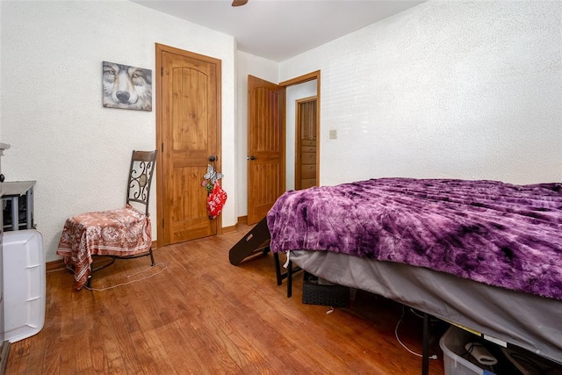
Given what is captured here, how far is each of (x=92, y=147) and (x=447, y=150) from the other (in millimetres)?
3326

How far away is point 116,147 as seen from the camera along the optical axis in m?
2.69

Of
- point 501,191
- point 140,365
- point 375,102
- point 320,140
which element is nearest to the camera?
point 140,365

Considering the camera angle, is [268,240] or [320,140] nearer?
[268,240]

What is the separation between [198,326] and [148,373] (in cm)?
38

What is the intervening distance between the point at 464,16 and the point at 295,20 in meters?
1.61

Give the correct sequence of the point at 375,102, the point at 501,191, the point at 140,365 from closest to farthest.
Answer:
the point at 140,365
the point at 501,191
the point at 375,102

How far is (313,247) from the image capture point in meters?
1.61

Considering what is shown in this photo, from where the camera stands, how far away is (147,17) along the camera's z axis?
2.79 metres

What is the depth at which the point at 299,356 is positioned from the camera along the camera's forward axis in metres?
1.39

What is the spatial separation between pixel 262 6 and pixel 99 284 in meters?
2.88

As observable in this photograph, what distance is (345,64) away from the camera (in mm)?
3453

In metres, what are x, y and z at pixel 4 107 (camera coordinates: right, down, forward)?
(-2.14, -0.62, 2.15)

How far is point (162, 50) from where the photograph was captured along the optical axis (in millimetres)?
2887

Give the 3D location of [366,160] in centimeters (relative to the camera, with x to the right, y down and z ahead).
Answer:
(102, -32, 331)

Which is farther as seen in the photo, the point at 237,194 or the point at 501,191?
the point at 237,194

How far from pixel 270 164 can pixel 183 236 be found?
1695 millimetres

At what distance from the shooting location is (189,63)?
311 cm

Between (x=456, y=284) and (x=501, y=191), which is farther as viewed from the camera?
(x=501, y=191)

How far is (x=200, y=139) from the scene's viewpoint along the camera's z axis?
3.27 meters

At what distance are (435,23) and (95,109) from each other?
3299mm

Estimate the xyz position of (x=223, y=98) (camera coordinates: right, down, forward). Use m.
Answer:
(-0.71, -1.09, 3.42)

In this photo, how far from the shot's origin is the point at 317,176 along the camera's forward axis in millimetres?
3936
